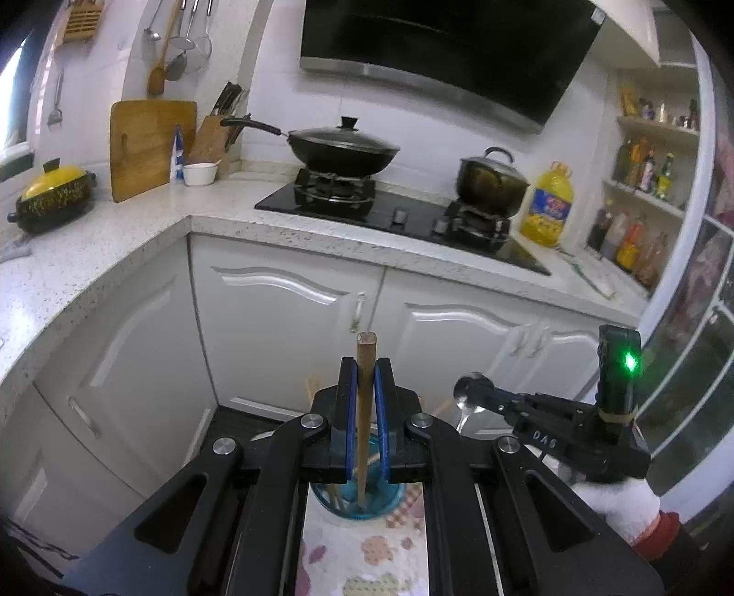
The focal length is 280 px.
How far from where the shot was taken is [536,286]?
1.859 ft

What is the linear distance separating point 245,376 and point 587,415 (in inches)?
33.16

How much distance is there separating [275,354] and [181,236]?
39.4 centimetres

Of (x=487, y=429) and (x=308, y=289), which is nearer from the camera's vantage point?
(x=308, y=289)

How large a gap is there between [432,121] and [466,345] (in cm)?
80.0

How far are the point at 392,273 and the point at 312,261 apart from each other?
16.9cm

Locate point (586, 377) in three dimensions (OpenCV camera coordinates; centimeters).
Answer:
(83.8, 29.1, 78.8)

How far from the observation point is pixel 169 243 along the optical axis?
44.4cm

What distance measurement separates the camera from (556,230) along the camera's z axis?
90.7 cm

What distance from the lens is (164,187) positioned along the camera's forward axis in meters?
0.65

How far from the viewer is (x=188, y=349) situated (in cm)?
64.8

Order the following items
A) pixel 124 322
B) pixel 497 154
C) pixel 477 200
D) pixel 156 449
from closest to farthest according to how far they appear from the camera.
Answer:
pixel 124 322 < pixel 156 449 < pixel 477 200 < pixel 497 154

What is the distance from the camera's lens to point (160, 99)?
51.3cm

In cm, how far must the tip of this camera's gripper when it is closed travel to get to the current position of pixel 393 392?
3.5

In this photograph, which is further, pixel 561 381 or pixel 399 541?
pixel 561 381

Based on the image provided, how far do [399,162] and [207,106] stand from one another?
755mm

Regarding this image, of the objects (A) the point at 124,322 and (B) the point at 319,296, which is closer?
(A) the point at 124,322

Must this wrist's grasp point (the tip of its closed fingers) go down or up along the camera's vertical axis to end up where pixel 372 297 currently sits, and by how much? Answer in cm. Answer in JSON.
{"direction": "up", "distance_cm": 4.1}

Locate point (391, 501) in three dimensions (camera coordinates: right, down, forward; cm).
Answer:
(3.4, 23.9, 27.3)

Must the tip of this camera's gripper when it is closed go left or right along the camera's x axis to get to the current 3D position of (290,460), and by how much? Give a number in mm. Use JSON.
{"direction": "left", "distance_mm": 18}

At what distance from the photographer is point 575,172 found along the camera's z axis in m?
0.90

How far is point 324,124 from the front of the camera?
0.89m

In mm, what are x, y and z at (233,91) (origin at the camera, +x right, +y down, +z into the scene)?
(-412, -660, 644)

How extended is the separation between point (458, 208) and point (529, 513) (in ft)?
2.82

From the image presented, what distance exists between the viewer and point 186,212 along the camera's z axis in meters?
0.50

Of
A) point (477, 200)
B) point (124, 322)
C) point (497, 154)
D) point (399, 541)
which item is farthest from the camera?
point (497, 154)

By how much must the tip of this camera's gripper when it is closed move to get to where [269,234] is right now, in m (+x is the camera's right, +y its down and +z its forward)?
(-0.182, -0.164, 0.390)
